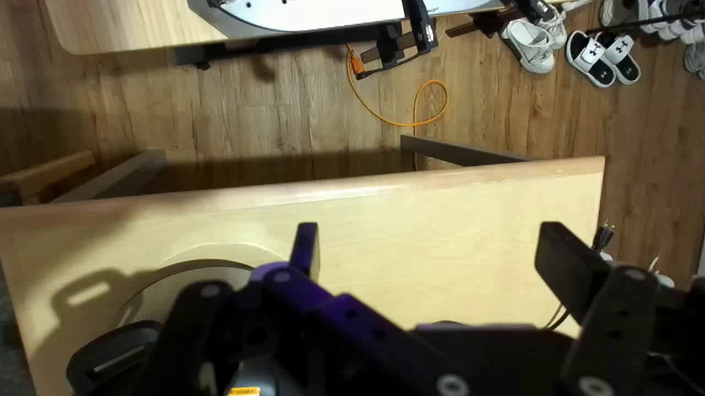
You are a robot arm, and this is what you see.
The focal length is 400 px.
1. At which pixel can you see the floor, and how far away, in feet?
[511, 116], 5 ft
